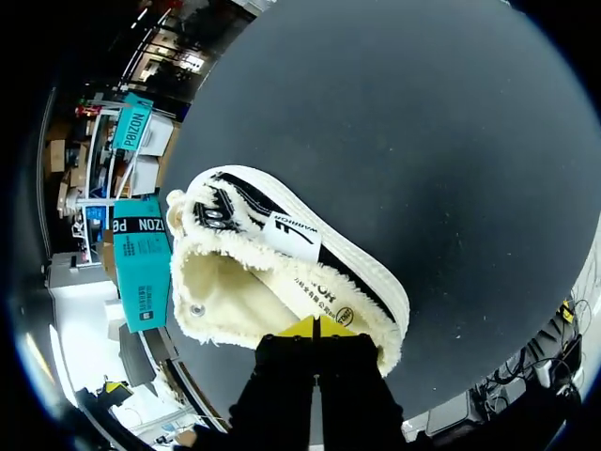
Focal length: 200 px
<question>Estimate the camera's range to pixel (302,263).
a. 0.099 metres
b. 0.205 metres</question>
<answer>a</answer>
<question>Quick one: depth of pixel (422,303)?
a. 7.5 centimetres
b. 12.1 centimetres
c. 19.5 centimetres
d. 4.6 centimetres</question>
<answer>b</answer>
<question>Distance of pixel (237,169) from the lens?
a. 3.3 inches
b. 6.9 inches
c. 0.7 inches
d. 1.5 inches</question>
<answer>b</answer>
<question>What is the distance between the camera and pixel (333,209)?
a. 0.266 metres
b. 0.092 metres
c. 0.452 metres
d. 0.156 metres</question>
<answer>d</answer>
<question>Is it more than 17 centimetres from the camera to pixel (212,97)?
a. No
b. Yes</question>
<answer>b</answer>
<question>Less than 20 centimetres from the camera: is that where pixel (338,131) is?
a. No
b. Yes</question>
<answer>b</answer>
